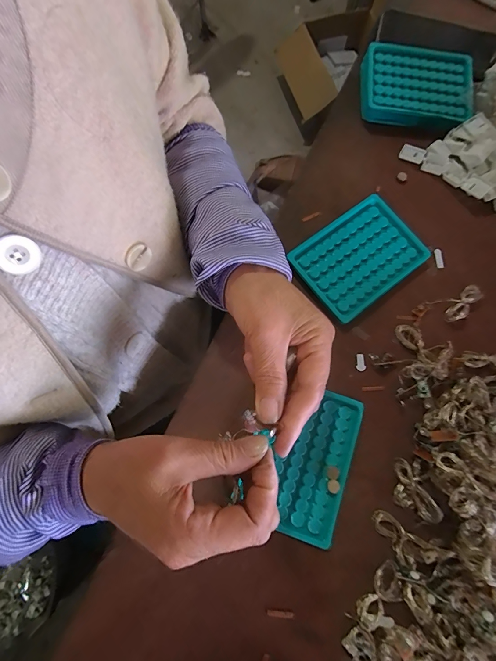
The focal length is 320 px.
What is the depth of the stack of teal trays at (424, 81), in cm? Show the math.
Endpoints: (359, 87), (473, 87)
True span ~ 14.6 cm
Span in pixels = 473 - 359 = 114 px
Distance from the camera = focal length * true span / span in pixels = 320 * 14.6 / 114 = 41.0 cm
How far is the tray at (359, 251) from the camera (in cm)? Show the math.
Endpoints: (313, 294), (403, 221)
True span ~ 13.0 cm
Span in pixels = sqrt((403 - 313)**2 + (294 - 221)**2) = 116 px
Distance from the camera = focal length * true span / span in pixels = 320 * 13.0 / 116 = 35.9 cm
